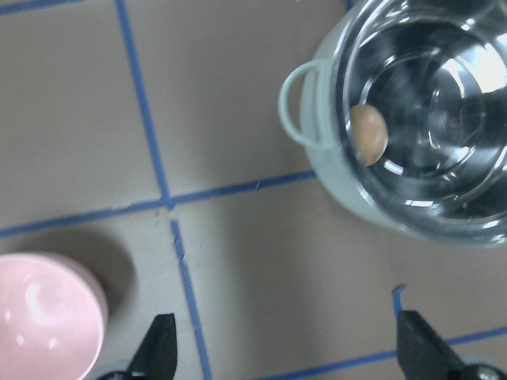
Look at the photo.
what's the forward distance to the bowl at column 53, row 304 from the fingertips along the gripper's pointing direction
(Unit: m) Answer: 0.250 meters forward.
offset fingertips→the egg at column 367, row 119, gripper frame, all three axes
(Unit: m) Answer: The move is 0.103 meters to the right, 0.108 meters up and 0.231 meters forward.
What side-to-side motion aligns the claw with the bowl at column 53, row 304, in m? Answer: Probably 0.244 meters to the left.
